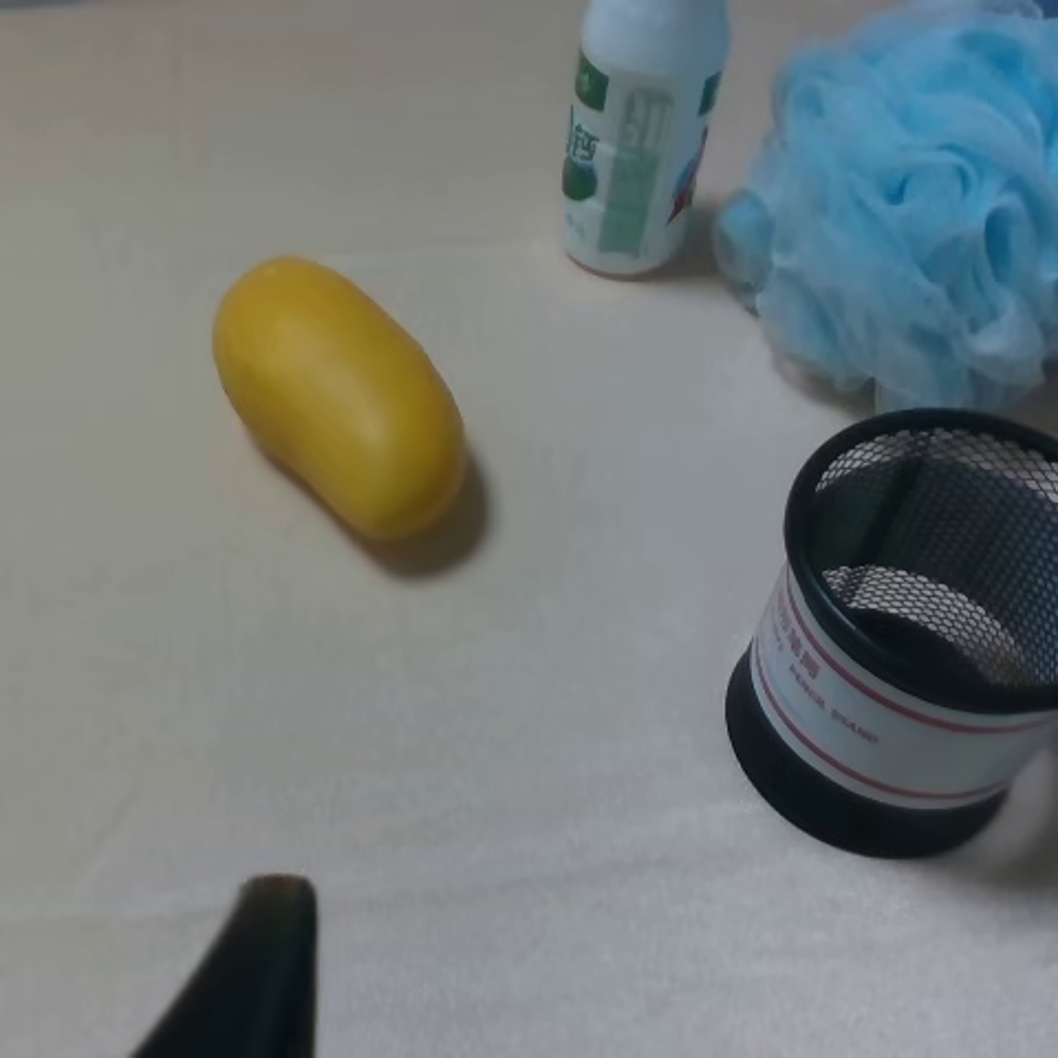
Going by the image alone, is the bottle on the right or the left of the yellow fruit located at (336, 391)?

right

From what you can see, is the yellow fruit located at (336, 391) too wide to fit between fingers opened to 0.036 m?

yes

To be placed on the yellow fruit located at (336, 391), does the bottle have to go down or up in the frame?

down

